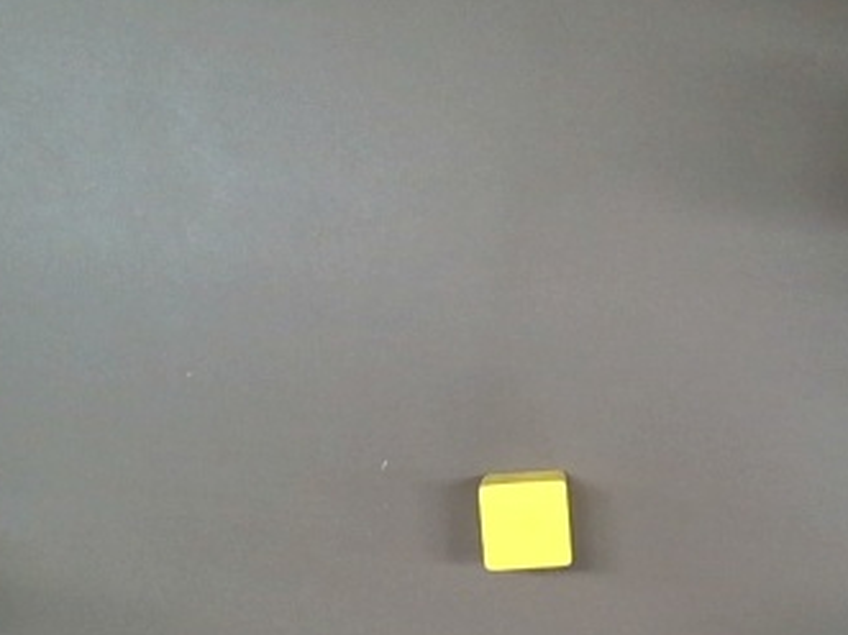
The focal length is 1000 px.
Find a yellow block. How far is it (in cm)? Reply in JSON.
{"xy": [523, 521], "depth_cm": 56.0}
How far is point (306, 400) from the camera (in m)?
0.603
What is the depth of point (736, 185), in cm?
58.7
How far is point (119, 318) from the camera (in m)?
0.599
